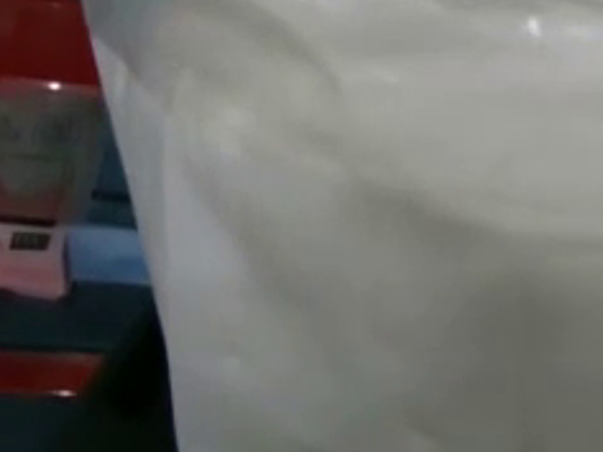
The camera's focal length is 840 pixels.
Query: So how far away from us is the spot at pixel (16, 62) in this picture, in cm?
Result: 33 centimeters
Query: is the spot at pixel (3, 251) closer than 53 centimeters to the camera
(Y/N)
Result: N
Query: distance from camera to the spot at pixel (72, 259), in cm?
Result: 68 centimeters
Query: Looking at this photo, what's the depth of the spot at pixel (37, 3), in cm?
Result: 31 centimeters
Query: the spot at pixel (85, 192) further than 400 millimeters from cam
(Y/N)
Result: Y
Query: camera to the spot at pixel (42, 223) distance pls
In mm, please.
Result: 684 millimeters
